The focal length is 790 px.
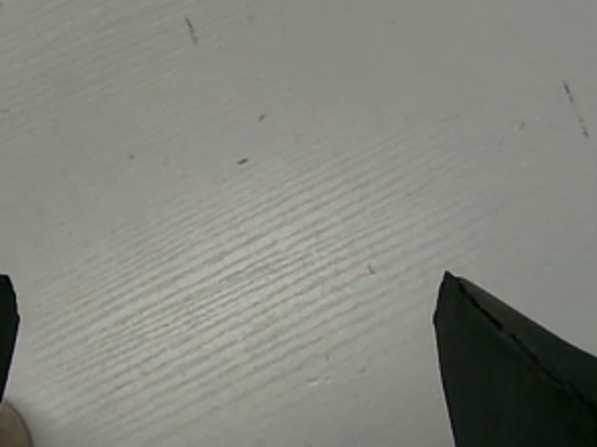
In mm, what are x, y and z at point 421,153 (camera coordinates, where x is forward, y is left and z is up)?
(337, -52, 30)

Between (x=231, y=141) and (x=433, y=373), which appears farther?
(x=231, y=141)

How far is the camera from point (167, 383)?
330mm

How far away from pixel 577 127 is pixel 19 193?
24.7 centimetres

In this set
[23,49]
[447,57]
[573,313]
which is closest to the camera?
[573,313]

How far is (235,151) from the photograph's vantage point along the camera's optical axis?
0.347 meters

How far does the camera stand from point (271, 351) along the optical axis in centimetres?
32.7

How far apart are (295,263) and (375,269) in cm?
3.4

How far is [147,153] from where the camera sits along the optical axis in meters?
0.352

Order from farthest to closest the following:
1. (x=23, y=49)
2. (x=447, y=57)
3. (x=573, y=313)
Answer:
(x=23, y=49), (x=447, y=57), (x=573, y=313)

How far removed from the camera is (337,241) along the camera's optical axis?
1.094ft

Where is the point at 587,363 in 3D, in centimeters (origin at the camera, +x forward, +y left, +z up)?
(10.3, -3.7, -1.8)

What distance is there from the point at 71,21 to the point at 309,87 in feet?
0.399

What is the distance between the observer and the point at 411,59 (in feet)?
1.135

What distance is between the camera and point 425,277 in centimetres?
32.6

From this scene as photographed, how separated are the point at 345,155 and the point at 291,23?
68mm

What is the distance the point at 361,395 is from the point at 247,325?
0.055 meters

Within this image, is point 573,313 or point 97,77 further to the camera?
point 97,77

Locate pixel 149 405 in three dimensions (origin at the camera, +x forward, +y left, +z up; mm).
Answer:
(329, 63, -77)

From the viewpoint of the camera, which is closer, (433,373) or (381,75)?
(433,373)

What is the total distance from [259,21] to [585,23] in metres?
0.142

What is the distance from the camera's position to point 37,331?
0.341 m

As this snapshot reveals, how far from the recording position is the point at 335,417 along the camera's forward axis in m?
0.319
